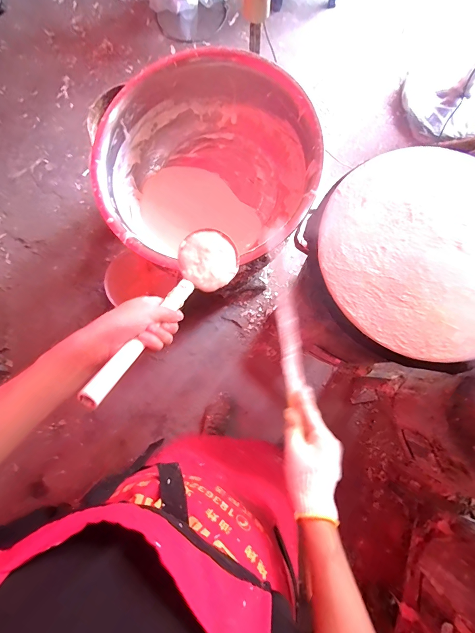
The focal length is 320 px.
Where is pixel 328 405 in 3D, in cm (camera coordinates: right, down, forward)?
(36.6, 35.8, 127.0)

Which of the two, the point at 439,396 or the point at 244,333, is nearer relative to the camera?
the point at 439,396

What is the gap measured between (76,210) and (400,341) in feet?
4.683

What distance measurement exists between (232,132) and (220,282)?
1.968 feet

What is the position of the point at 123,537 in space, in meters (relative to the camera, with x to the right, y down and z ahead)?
(-0.081, 0.158, 0.226)

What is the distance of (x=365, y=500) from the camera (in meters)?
1.178

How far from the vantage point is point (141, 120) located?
806mm

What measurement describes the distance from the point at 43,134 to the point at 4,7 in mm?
831

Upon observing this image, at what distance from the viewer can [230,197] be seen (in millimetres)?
858

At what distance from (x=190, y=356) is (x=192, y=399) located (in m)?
0.179

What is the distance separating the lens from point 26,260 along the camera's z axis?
4.486ft

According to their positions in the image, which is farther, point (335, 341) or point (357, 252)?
point (335, 341)

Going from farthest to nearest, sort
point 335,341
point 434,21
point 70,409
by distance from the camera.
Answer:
point 434,21, point 70,409, point 335,341

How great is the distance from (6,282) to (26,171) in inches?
20.05

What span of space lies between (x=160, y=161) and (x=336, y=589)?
3.119ft

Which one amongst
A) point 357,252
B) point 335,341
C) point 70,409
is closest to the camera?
point 357,252

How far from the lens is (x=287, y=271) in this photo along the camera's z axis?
4.453ft

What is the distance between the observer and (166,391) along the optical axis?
4.148ft

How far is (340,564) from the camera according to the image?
355mm

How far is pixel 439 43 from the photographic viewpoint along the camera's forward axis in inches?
61.79

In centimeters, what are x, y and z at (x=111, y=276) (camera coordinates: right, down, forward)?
(-45.9, -14.4, 115.3)

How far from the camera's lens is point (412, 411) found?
860 mm

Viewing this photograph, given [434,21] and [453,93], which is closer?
[453,93]
